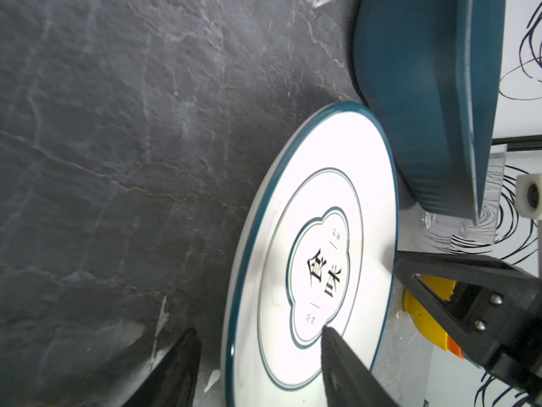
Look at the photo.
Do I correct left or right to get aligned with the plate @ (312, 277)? Right.
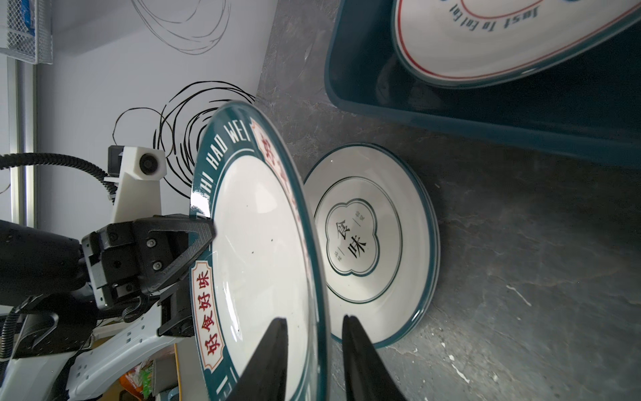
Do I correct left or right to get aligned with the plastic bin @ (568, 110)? Right.
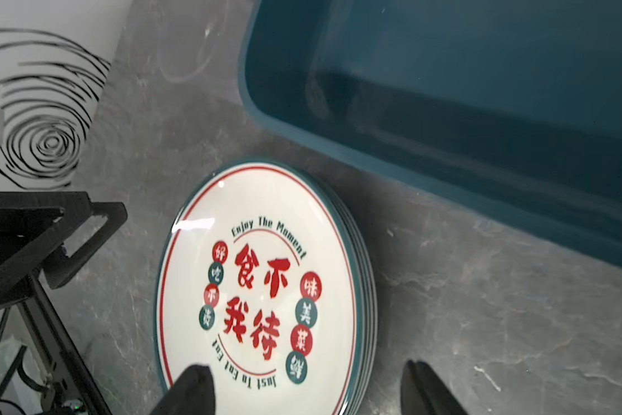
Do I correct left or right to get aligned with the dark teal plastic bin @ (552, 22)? Right.
